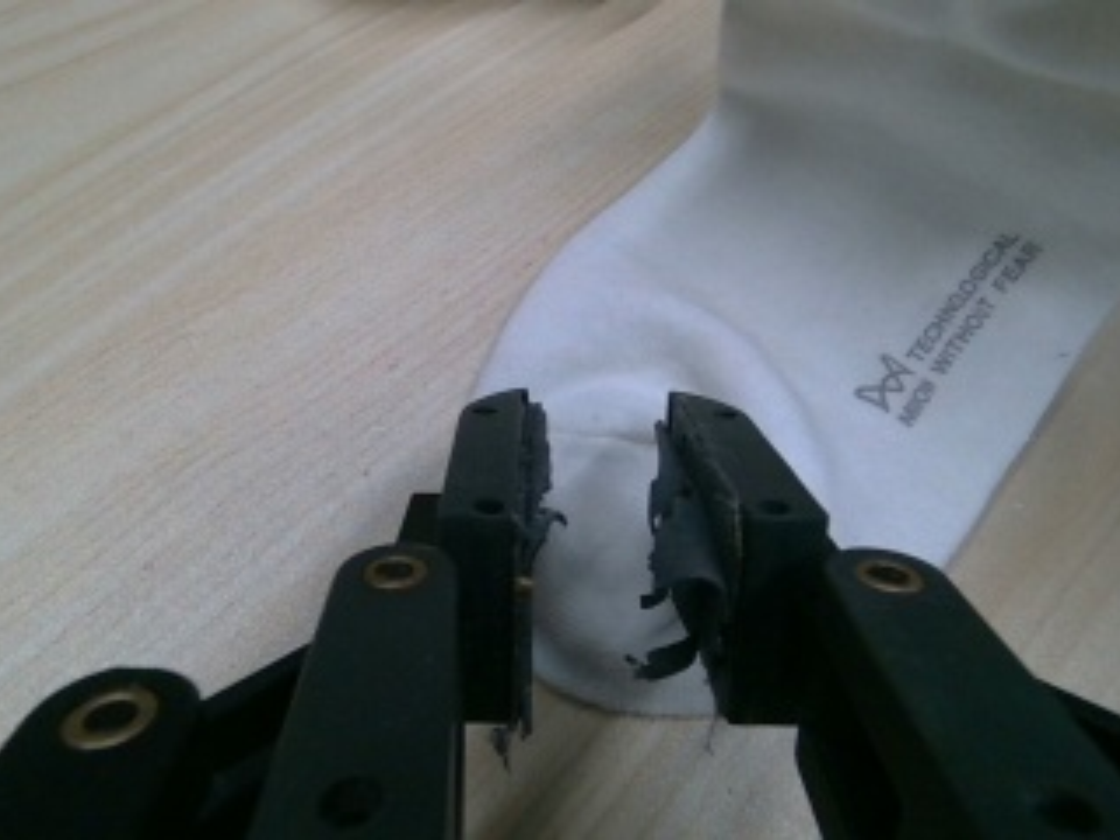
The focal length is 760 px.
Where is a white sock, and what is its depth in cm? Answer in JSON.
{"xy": [862, 267], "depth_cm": 14.2}
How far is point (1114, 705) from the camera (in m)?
0.109
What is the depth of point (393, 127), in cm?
15.2
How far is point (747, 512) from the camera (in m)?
0.069
